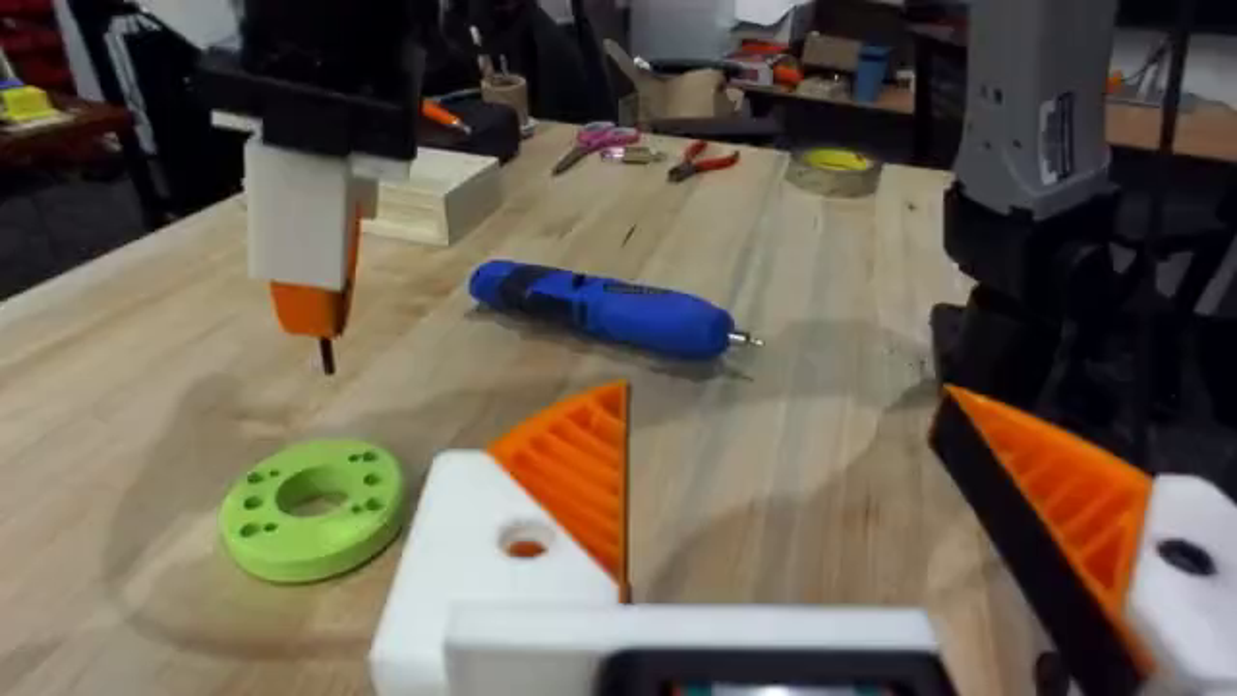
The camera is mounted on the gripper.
**Question:** Roughly how long would you say the screwdriver is? [millimeters]
**Answer:** 223 millimetres

**Question:** The screwdriver: how wide? [millimeters]
**Answer:** 46 millimetres

**Question:** depth from camera for the screwdriver
[millimeters]
**Answer:** 501 millimetres

